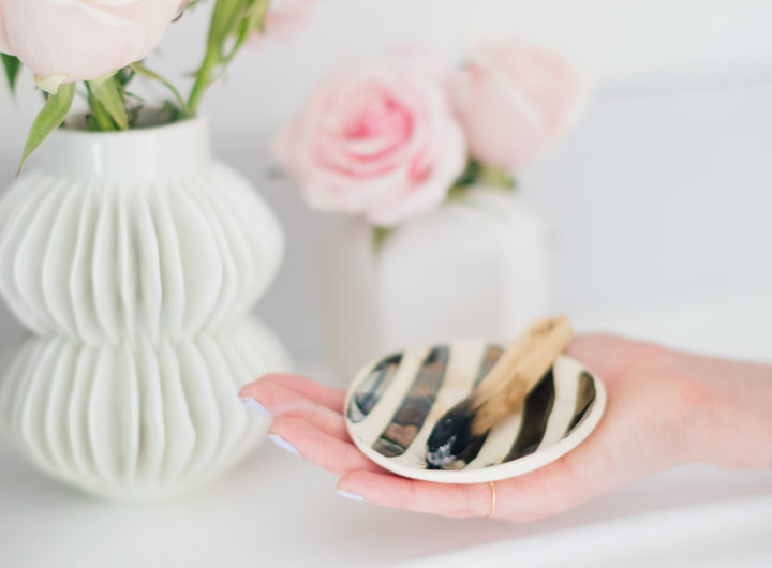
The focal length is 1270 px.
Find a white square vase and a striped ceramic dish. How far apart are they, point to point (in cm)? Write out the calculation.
White square vase: pixel (433, 278), depth ~ 60.9 cm
Striped ceramic dish: pixel (448, 379), depth ~ 54.0 cm
Difference in the image plane ~ 4.4 cm
Depth difference = 60.9 - 54.0 = 6.9 cm
Distance = sqrt(difference in the image plane**2 + depth difference**2) = sqrt(4.4**2 + 6.9**2) = 8.2 cm
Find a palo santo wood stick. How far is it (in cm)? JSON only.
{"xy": [496, 393], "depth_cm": 52.2}
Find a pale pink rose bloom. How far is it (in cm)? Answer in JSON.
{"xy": [375, 142], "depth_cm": 58.6}
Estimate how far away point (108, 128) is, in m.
0.502
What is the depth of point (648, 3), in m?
0.752
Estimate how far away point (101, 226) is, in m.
0.489
